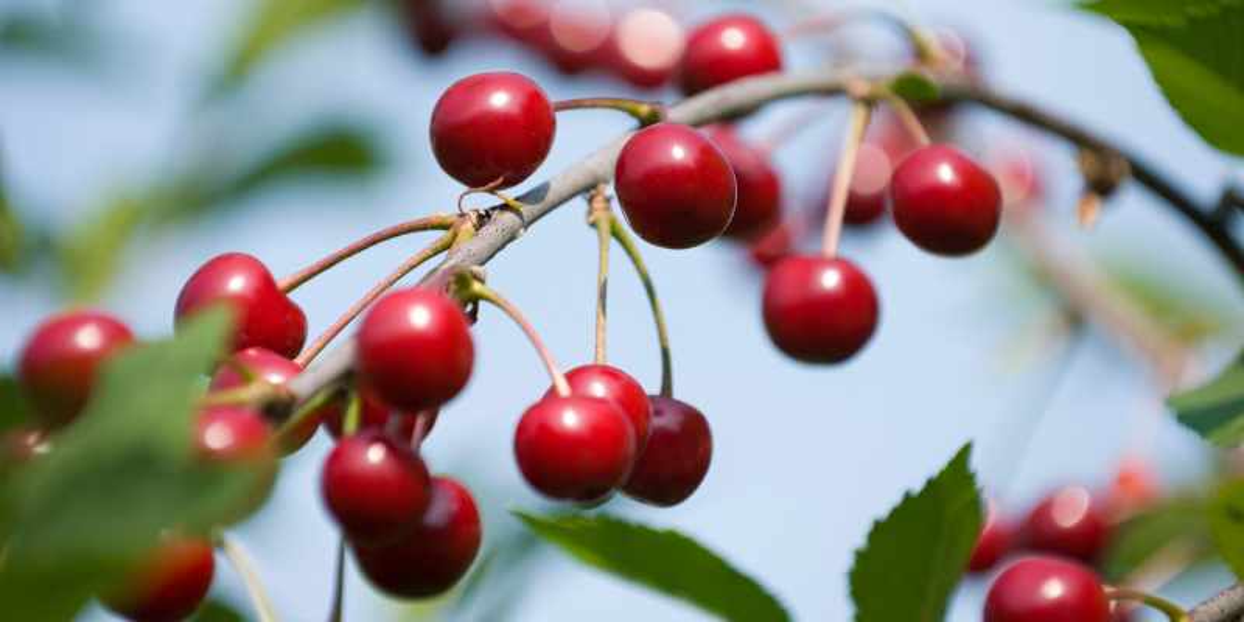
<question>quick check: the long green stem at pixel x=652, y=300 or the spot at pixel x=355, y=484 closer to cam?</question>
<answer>the spot at pixel x=355, y=484</answer>
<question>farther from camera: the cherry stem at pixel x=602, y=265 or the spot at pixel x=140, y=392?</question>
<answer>The cherry stem at pixel x=602, y=265 lies farther out.</answer>
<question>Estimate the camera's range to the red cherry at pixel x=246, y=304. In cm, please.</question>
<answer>About 41.2 centimetres.</answer>
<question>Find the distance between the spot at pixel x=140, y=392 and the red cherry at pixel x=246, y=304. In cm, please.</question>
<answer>Straight line: 9.0 centimetres.</answer>
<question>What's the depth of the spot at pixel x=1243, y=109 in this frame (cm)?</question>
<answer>That's 46.7 centimetres.</answer>
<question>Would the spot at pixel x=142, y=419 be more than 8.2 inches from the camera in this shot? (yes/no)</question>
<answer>Yes.</answer>
